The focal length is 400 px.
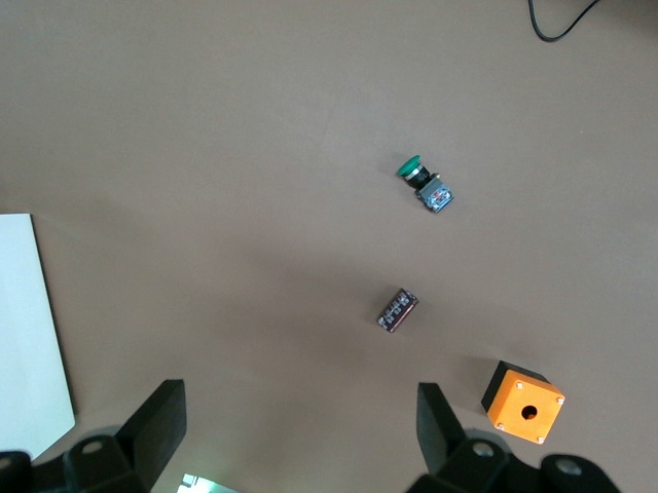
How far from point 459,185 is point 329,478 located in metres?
0.50

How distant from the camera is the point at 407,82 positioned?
546 millimetres

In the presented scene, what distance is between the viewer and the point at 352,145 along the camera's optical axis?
0.56 meters

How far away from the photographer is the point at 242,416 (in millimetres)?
635

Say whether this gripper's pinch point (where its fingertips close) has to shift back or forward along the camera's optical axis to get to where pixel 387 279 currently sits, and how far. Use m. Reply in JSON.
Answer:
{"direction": "forward", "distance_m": 0.424}

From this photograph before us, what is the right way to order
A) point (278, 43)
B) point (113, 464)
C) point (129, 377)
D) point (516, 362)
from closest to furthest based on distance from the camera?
point (113, 464) → point (278, 43) → point (516, 362) → point (129, 377)

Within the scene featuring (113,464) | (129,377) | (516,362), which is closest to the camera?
(113,464)

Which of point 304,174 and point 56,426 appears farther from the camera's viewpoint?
point 56,426

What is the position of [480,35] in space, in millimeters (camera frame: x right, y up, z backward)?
(201, 287, -531)

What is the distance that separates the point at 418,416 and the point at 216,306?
1.665ft

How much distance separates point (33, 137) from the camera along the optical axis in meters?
0.59

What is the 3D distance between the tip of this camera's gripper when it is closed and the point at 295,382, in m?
0.48

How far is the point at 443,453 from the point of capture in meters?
0.12

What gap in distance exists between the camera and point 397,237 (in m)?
0.58

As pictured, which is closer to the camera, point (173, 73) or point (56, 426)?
point (173, 73)

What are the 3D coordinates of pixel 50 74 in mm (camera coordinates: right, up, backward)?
(-410, 254, -576)

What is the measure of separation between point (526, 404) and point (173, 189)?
0.59 meters

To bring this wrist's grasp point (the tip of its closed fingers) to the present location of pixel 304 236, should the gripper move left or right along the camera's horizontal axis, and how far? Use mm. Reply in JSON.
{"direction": "left", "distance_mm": 28}

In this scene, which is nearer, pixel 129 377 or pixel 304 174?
pixel 304 174

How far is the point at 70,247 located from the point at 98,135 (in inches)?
7.05

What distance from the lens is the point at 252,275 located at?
1.971ft

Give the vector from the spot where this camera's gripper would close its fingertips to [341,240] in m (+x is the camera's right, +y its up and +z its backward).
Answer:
(0.026, 0.070, -0.420)

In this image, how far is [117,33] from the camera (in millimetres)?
562

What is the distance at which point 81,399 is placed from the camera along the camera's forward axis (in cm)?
64.9

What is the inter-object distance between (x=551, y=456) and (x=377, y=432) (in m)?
0.57

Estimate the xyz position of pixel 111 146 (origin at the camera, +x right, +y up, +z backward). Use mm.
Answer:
(-326, 151, -586)

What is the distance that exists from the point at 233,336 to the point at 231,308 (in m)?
0.04
